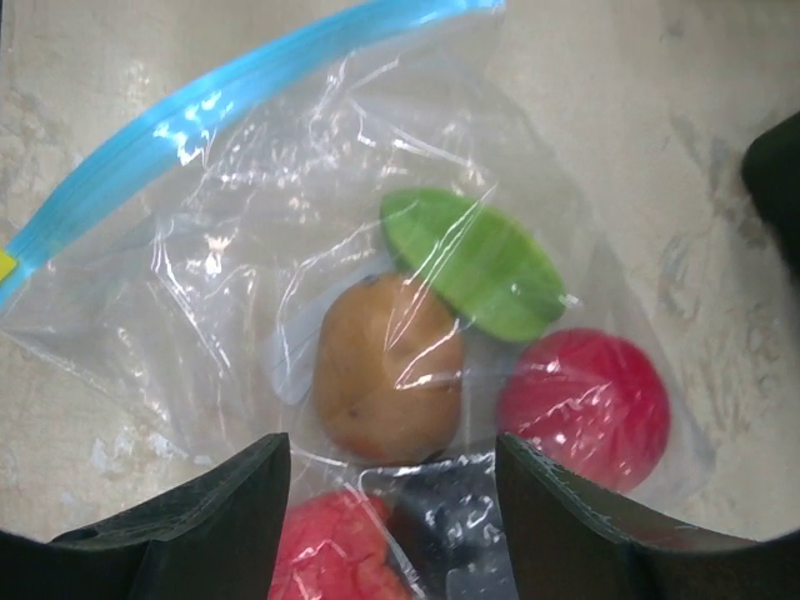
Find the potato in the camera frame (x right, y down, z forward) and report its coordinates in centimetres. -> -0.5, 2.4, 22.2
